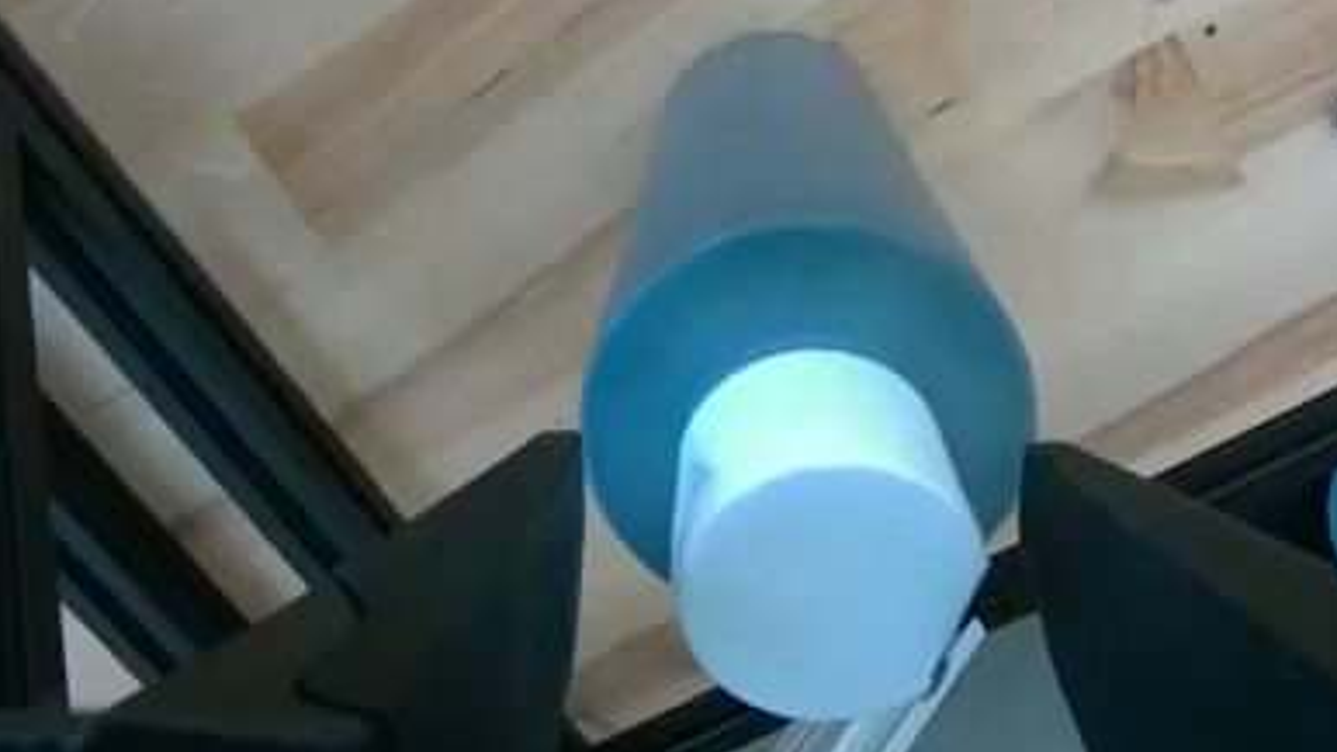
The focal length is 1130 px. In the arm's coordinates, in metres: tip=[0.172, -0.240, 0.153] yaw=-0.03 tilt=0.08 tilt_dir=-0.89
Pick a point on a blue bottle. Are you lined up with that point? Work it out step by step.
Blue bottle: pixel (794, 403)
Where the gripper would land: (806, 483)
Gap right in the picture ≈ -0.002 m
Gap up in the picture ≈ 0.012 m
Picture right, in the arm's axes = (cos(yaw), sin(yaw)) = (cos(-0.03), sin(-0.03)) = (1.000, -0.030)
Picture up, in the arm's axes = (-sin(yaw), cos(yaw)) = (0.030, 1.000)
Move = gap right · picture right + gap up · picture up = -0.002 · (1.000, -0.030) + 0.012 · (0.030, 1.000) = (-0.002, 0.012) m
Target = tip + move = (0.172, -0.240) + (-0.002, 0.012) = (0.170, -0.228) m
Distance to move = √((-0.002)² + 0.012²) = 0.012 m
Lined up (within 0.02 m)? 0.012 < 0.02, so yes
